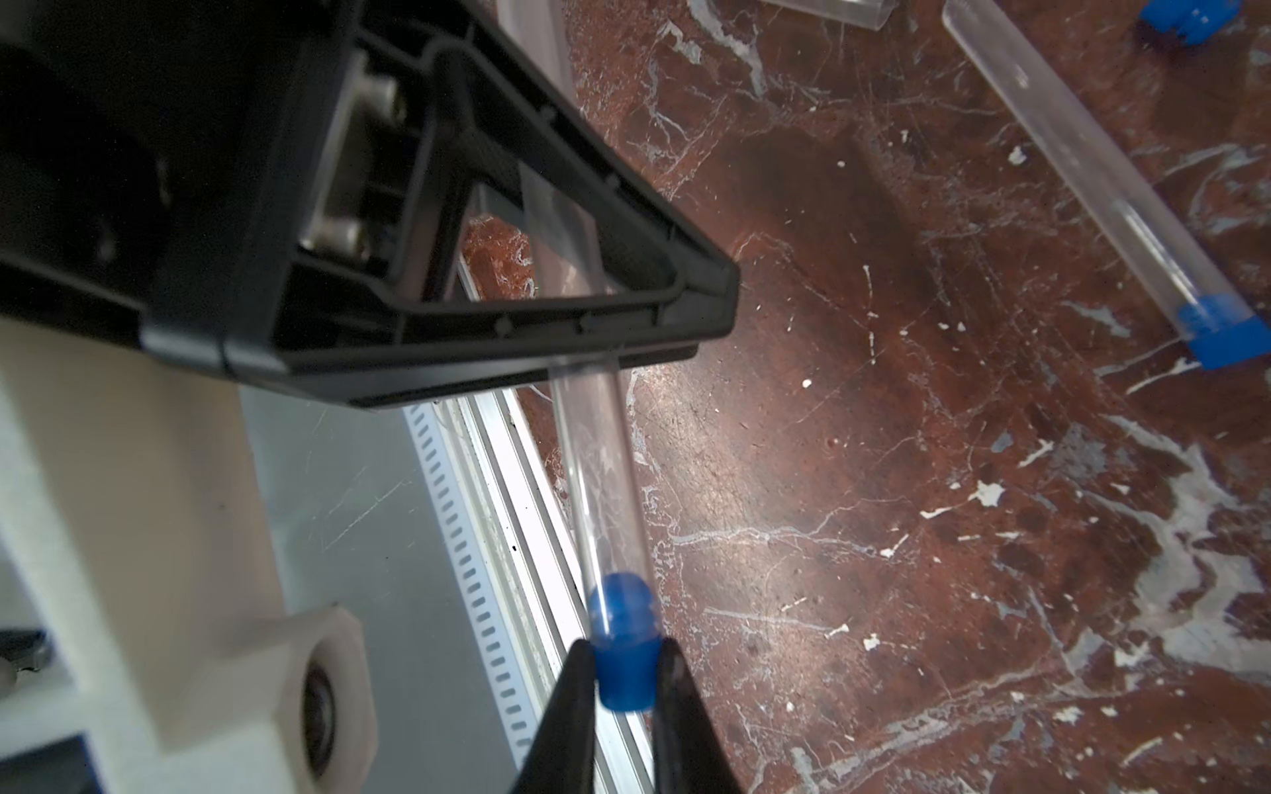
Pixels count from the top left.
The estimated width of the blue stopper at column 629, row 640 is 1.4 centimeters.
Of the blue stopper at column 629, row 640 and the test tube at column 1123, row 205, the one in front from the camera's view is the blue stopper.
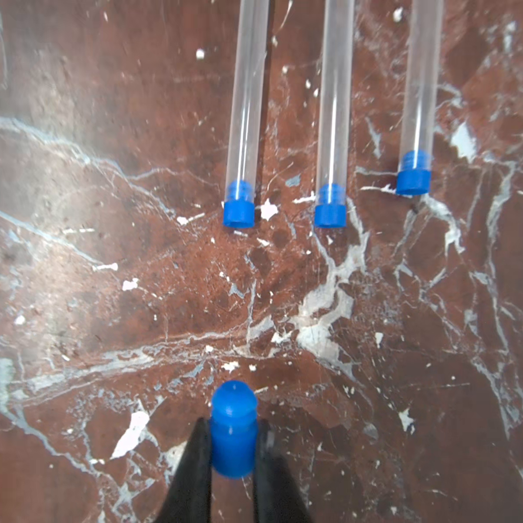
Of the test tube at column 426, row 53 and the blue stopper at column 232, row 415, the one in front from the camera's view is the blue stopper.
